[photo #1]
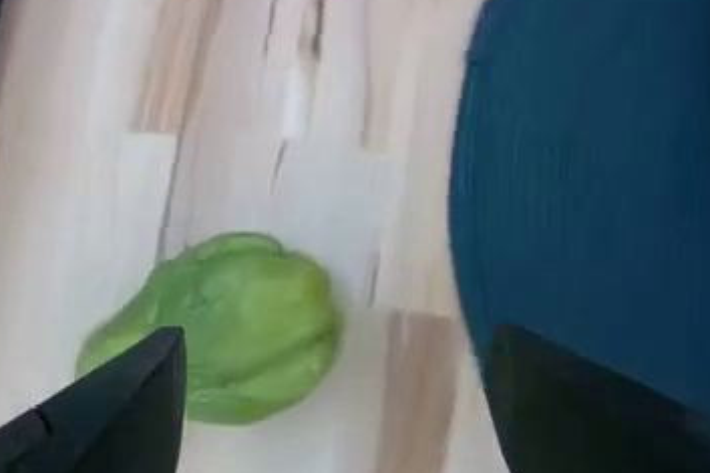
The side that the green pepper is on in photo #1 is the left.
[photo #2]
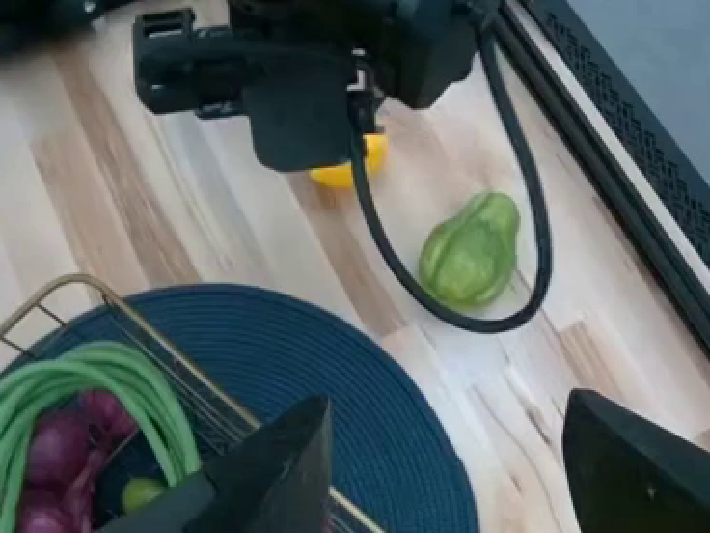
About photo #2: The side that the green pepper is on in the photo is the right.
